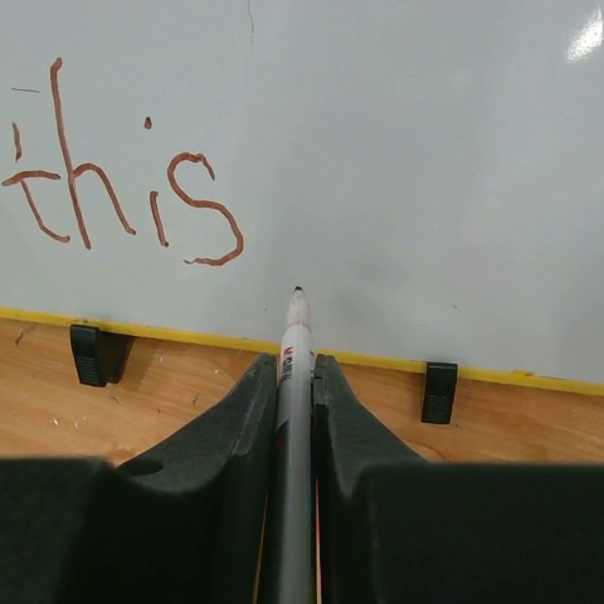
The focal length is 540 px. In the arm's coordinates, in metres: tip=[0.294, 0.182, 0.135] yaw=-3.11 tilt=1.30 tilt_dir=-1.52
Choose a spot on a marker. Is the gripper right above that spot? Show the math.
Marker: pixel (296, 376)
Going straight down, the gripper lands at: (320, 442)
Gap right in the image ≈ 0.001 m
Gap up in the image ≈ -0.007 m (measured in the arm's xy plane; from this camera angle, the point appears above the landing spot)
Image right, in the arm's axes = (cos(yaw), sin(yaw)) = (cos(-3.11), sin(-3.11)) = (-1.000, -0.032)
Image up, in the arm's axes = (-sin(yaw), cos(yaw)) = (0.032, -1.000)
Move = gap right × image right + gap up × image up = 0.001 × (-1.000, -0.032) + (-0.007) × (0.032, -1.000) = (-0.001, 0.007) m
Goal = tip + move = (0.294, 0.182) + (-0.001, 0.007) = (0.293, 0.189) m
Length of the move = √((-0.001)² + 0.007²) = 0.007 m
Lined up (within 0.02 m)? 0.007 < 0.02, so yes
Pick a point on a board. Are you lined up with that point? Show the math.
Board: pixel (515, 175)
Going straight down, the gripper lands at: (320, 442)
Gap right in the image ≈ 0.073 m
Gap up in the image ≈ 0.074 m
Image right, in the arm's axes = (cos(yaw), sin(yaw)) = (cos(-3.11), sin(-3.11)) = (-1.000, -0.032)
Image up, in the arm's axes = (-sin(yaw), cos(yaw)) = (0.032, -1.000)
Move = gap right × image right + gap up × image up = 0.073 × (-1.000, -0.032) + 0.074 × (0.032, -1.000) = (-0.071, -0.076) m
Goal = tip + move = (0.294, 0.182) + (-0.071, -0.076) = (0.223, 0.106) m
Length of the move = √((-0.071)² + (-0.076)²) = 0.104 m
Lined up (within 0.02 m)? 0.104 ≥ 0.02, so no
